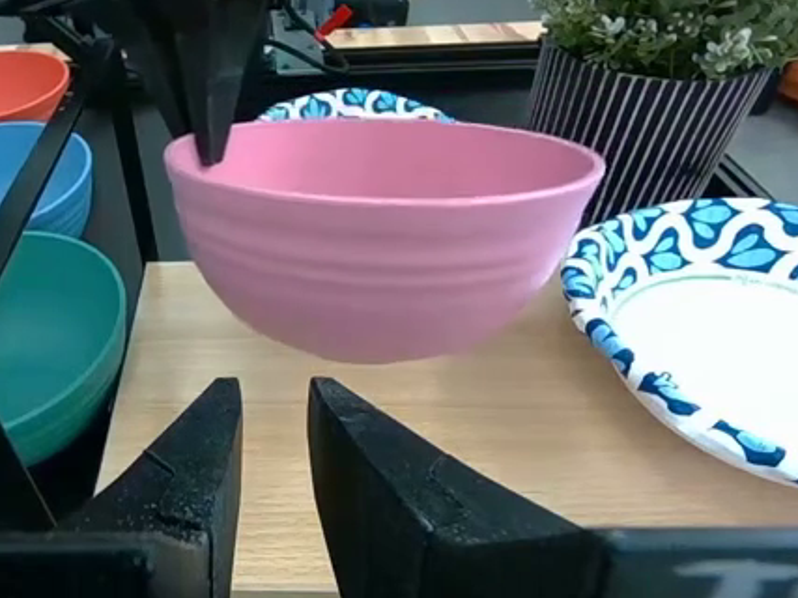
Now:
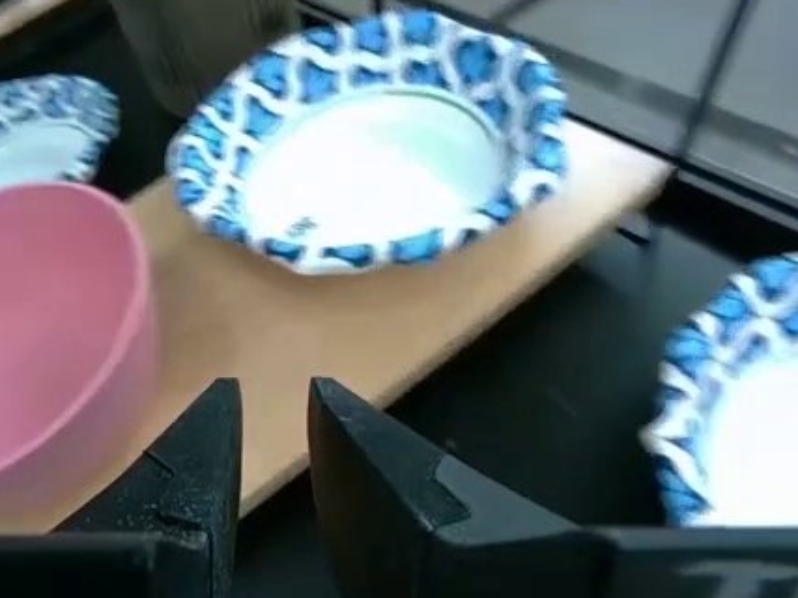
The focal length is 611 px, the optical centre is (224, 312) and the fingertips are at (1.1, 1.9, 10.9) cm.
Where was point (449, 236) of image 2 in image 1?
out of view
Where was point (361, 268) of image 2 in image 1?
[753, 464]
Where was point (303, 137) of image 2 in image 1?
[698, 292]
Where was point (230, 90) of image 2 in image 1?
[658, 213]
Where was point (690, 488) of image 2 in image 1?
out of view
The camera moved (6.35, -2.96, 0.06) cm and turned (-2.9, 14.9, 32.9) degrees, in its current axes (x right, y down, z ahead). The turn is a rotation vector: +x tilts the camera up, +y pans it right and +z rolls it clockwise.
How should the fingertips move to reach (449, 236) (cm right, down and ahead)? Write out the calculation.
Same point in image 1: out of view, so can't triangulate
Depth by eye ≈ 22.5 cm
Right of the camera = (x − centre x) × depth ÷ focal length = (449 − 224) × 22.5 ÷ 611 = 8.3 cm
Down from the camera = (y − centre y) × depth ÷ focal length = (236 − 312) × 22.5 ÷ 611 = -2.8 cm
From the fingertips = (right, down, depth) − fingertips = (8.3, -2.8, 22.5) − (1.1, 1.9, 10.9) = (7.2, -4.7, 11.6) cm
Would the fingertips close on that exact spot? no
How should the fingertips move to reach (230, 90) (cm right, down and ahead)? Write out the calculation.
Same point in image 1: (658, 213)
Lens distortion: small
Corrected for the turn = (658, 213) rotated by (2.9, -14.9, -32.9) degrees = (351, 38)
Parallax in x = 351 − 230 = 121 px
Pixels from centre = 351 − 224 = 127 px
Depth = (focal length × move right − pixels from centre × move ahead) ÷ parallax = (611 × 6.35 − 127 × 0.06) ÷ 121 = (3879.85 − 7.62) ÷ 121 = 3872.23 ÷ 121 = 32.0 cm
Right of the camera = (x − centre x) × depth ÷ focal length = (230 − 224) × 32.0 ÷ 611 = 0.3 cm
Down from the camera = (y − centre y) × depth ÷ focal length = (90 − 312) × 32.0 ÷ 611 = -11.6 cm
From the fingertips = (right, down, depth) − fingertips = (0.3, -11.6, 32.0) − (1.1, 1.9, 10.9) = (-0.8, -13.5, 21.1) cm
Would the fingertips close on that exact spot? no
